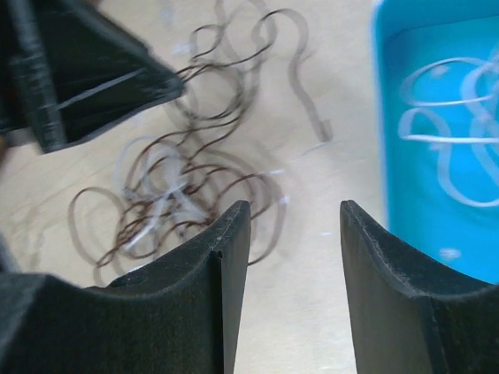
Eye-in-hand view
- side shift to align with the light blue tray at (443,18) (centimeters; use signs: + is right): 9.4
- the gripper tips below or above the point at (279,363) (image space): above
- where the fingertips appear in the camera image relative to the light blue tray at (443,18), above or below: below
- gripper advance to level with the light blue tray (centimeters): 14.4
